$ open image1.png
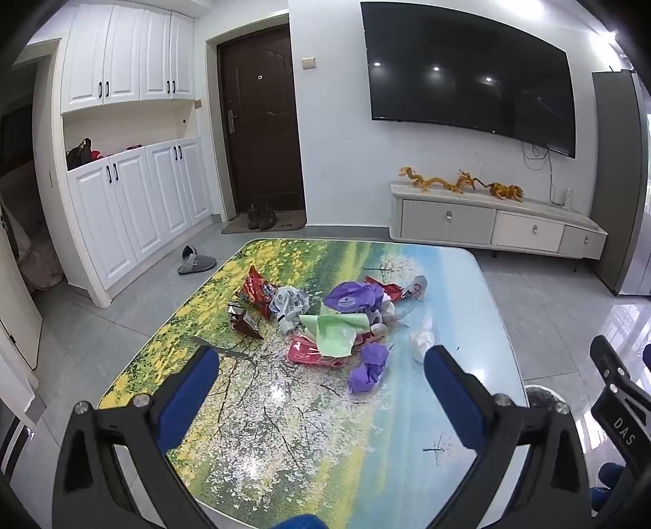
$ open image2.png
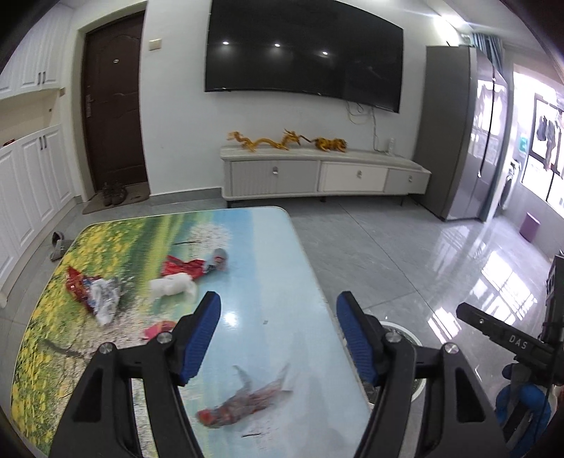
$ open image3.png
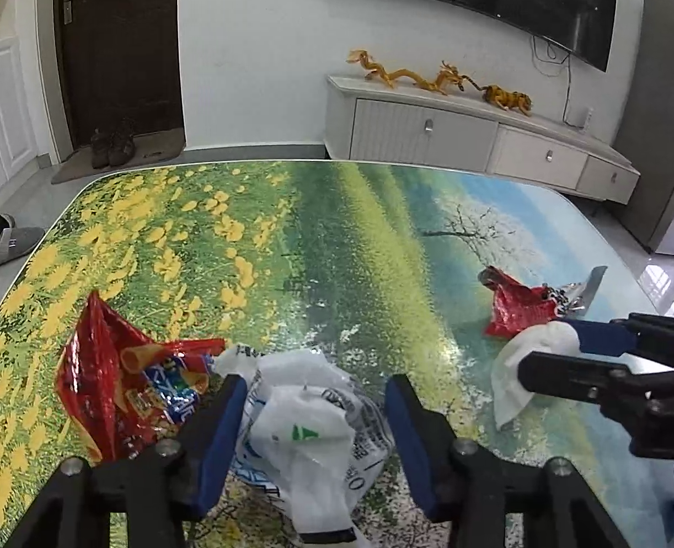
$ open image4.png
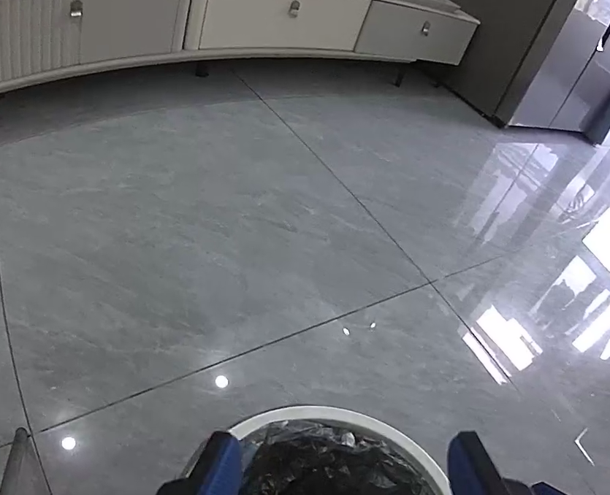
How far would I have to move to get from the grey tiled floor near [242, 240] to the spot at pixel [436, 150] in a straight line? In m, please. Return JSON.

{"result_m": 0.82}

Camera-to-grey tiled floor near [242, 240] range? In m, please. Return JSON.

{"result_m": 0.90}

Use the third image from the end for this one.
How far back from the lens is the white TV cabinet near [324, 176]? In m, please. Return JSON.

{"result_m": 1.45}

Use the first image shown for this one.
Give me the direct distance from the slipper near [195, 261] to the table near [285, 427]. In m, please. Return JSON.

{"result_m": 1.57}

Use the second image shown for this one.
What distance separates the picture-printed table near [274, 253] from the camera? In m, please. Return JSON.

{"result_m": 0.41}

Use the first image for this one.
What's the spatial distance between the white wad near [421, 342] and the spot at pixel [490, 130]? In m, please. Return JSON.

{"result_m": 1.59}

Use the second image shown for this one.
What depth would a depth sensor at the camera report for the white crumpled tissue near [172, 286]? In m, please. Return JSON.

{"result_m": 0.29}

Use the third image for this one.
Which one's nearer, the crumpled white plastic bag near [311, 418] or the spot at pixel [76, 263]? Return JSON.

{"result": "crumpled white plastic bag near [311, 418]"}

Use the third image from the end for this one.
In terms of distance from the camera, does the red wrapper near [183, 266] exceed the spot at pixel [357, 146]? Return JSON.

{"result": false}

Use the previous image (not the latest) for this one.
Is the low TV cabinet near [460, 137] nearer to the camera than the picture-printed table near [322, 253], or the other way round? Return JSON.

{"result": "picture-printed table"}

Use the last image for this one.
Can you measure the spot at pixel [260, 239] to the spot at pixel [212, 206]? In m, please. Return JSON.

{"result_m": 0.14}

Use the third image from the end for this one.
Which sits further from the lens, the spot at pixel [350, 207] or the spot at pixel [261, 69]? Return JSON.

{"result": "spot at pixel [350, 207]"}

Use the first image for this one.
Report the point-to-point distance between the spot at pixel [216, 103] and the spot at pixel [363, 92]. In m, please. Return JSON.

{"result_m": 1.58}

